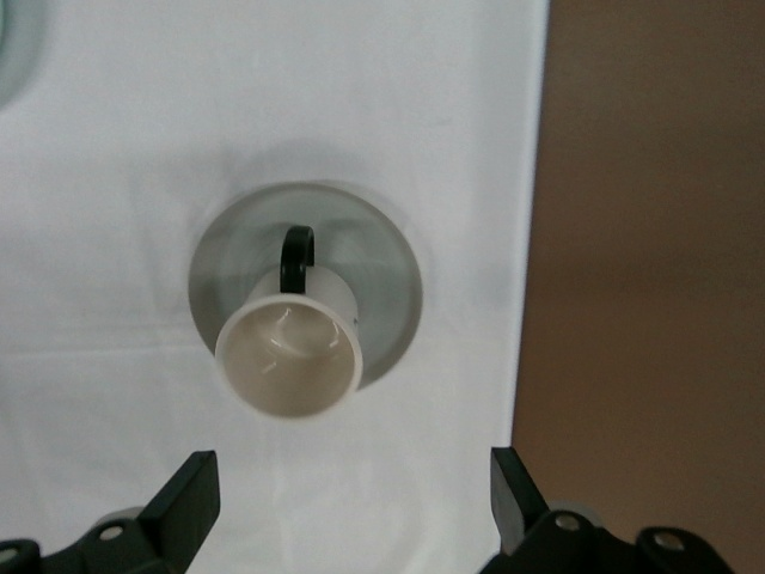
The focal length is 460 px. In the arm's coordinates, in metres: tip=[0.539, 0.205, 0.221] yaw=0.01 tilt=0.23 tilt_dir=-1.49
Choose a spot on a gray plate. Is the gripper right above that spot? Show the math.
Gray plate: pixel (360, 244)
Where the gripper would land: (364, 273)
Error right in the image ≈ -0.003 m
Error up in the image ≈ 0.023 m
Image right, in the arm's axes = (cos(yaw), sin(yaw)) = (cos(0.01), sin(0.01)) = (1.000, 0.010)
Image up, in the arm's axes = (-sin(yaw), cos(yaw)) = (-0.010, 1.000)
Move = error right * image right + error up * image up = -0.003 * (1.000, 0.010) + 0.023 * (-0.010, 1.000) = (-0.003, 0.023) m
Target = tip + move = (0.539, 0.205) + (-0.003, 0.023) = (0.536, 0.228) m
Distance to move = sqrt((-0.003)^2 + 0.023^2) = 0.023 m
Lined up (within 0.02 m)? 0.023 >= 0.02, so no
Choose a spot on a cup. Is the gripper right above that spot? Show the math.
Cup: pixel (288, 349)
Where the gripper would land: (364, 273)
Error right in the image ≈ -0.066 m
Error up in the image ≈ -0.067 m
Image right, in the arm's axes = (cos(yaw), sin(yaw)) = (cos(0.01), sin(0.01)) = (1.000, 0.010)
Image up, in the arm's axes = (-sin(yaw), cos(yaw)) = (-0.010, 1.000)
Move = error right * image right + error up * image up = -0.066 * (1.000, 0.010) + (-0.067) * (-0.010, 1.000) = (-0.065, -0.068) m
Target = tip + move = (0.539, 0.205) + (-0.065, -0.068) = (0.474, 0.137) m
Distance to move = sqrt((-0.065)^2 + (-0.068)^2) = 0.094 m
Lined up (within 0.02 m)? 0.094 >= 0.02, so no
